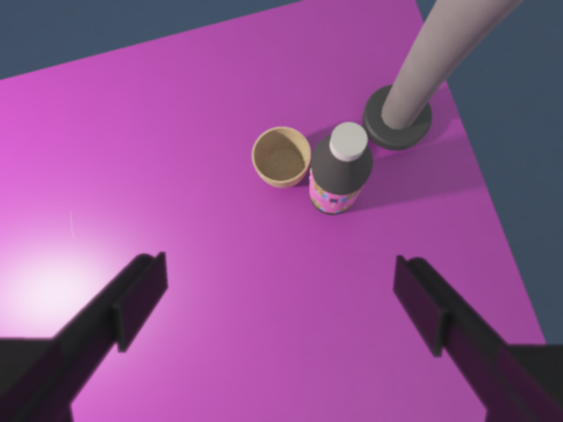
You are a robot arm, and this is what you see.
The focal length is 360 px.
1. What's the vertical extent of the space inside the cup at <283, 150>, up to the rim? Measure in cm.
5
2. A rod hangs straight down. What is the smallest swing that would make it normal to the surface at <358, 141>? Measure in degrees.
0
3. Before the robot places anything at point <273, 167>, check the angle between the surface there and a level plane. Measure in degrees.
0
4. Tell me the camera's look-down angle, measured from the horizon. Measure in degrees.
78
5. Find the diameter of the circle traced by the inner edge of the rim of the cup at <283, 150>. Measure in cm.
7
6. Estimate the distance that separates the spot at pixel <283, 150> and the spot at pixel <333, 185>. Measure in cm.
16
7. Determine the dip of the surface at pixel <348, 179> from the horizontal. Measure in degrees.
65
